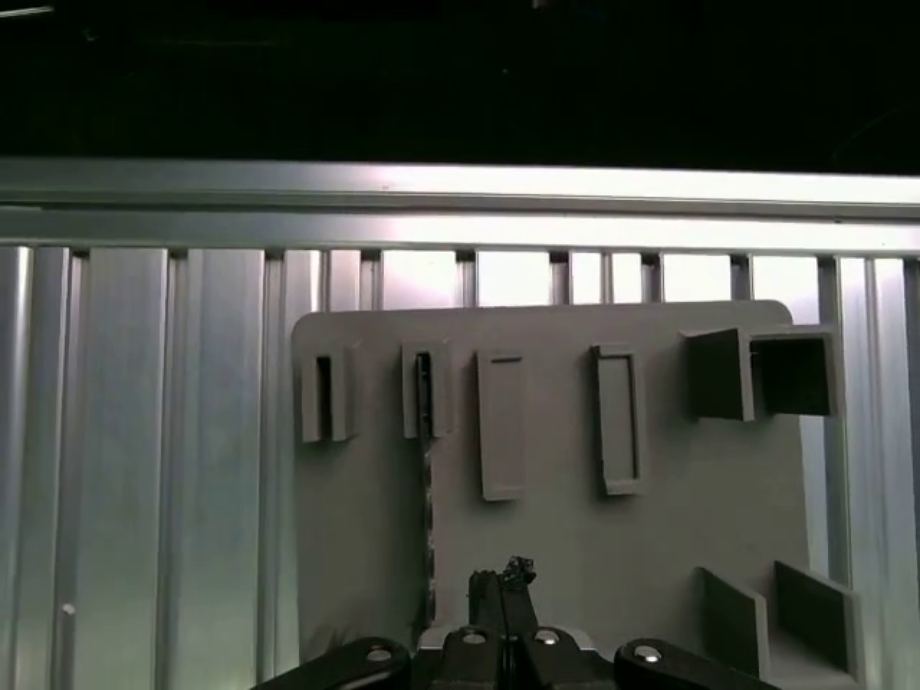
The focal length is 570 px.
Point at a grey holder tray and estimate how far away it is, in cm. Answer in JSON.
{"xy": [618, 444], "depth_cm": 22.2}
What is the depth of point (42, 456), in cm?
22.5
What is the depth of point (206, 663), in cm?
22.5
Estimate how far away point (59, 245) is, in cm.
23.1
